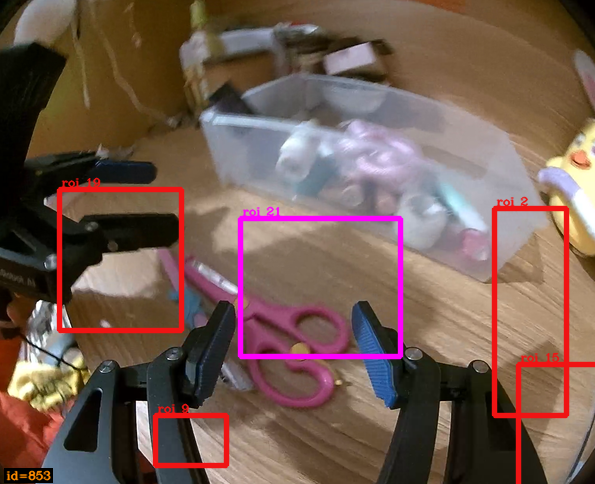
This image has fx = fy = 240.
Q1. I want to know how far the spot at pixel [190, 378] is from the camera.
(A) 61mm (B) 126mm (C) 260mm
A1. (A)

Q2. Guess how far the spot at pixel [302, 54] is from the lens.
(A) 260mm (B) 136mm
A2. (A)

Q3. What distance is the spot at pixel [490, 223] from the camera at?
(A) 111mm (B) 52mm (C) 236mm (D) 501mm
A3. (A)

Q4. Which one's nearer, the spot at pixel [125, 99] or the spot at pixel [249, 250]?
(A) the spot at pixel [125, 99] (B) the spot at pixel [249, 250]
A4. (B)

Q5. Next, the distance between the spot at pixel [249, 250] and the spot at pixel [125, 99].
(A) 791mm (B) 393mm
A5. (B)

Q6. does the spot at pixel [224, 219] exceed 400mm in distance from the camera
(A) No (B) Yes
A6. (A)

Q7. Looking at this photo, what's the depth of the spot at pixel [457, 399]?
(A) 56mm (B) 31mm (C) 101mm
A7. (A)

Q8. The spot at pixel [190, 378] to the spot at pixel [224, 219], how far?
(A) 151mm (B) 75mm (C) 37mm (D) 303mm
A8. (A)

